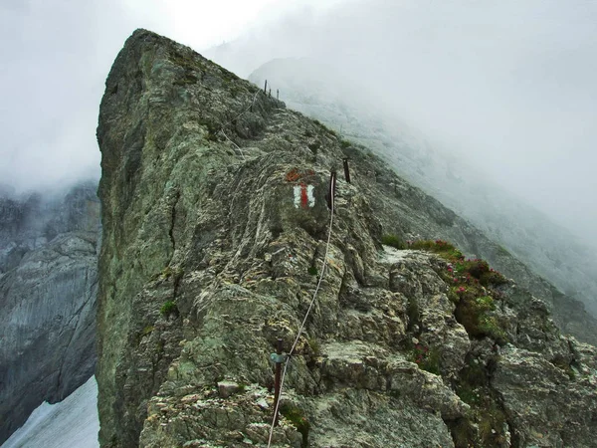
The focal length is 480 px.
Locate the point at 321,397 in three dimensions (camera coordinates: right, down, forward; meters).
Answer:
(0.54, 4.00, 11.01)

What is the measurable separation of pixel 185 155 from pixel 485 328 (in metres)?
15.8

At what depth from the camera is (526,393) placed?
547 inches

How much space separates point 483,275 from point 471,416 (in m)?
7.42

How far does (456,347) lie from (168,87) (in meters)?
23.4

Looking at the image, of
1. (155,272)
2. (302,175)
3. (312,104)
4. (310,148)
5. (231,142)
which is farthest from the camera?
(312,104)

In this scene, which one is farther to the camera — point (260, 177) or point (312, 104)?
point (312, 104)

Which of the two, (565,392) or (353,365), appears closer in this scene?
(353,365)

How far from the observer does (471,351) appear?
14.7m

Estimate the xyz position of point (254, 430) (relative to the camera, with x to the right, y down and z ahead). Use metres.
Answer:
(-0.88, 4.11, 9.51)

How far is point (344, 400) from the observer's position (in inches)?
436

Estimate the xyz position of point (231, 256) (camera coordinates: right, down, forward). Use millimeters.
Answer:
(-2226, 1072, 15836)

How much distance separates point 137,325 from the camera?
15.9 metres

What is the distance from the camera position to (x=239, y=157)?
25.3 m

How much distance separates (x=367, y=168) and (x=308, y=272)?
1068 inches

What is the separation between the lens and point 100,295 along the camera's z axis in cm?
3120

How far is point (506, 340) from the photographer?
15.5 m

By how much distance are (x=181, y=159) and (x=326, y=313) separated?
13558mm

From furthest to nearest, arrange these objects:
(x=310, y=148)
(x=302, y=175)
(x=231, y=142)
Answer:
(x=310, y=148), (x=231, y=142), (x=302, y=175)

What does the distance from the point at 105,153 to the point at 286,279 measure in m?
26.5

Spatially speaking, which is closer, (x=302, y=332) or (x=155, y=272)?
(x=302, y=332)

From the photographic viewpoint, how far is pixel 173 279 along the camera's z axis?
16672mm

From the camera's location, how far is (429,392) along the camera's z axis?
11852 mm
